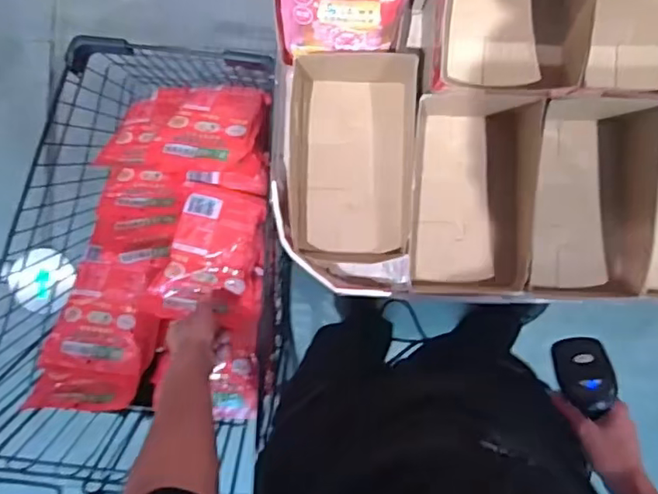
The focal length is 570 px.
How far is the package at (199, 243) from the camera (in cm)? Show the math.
Opposite edges: (192, 184), (192, 309)
Actual span ≈ 19.5 cm
Span in pixels = 309 - 184 = 125 px
Distance = focal length × actual span / span in pixels = 570 × 19.5 / 125 = 88.9 cm
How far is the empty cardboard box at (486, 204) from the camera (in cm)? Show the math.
Opposite edges: (486, 94), (472, 292)
Actual span ≈ 26.4 cm
Span in pixels = √((486 - 472)² + (292 - 94)²) = 198 px
Distance = focal length × actual span / span in pixels = 570 × 26.4 / 198 = 76.0 cm
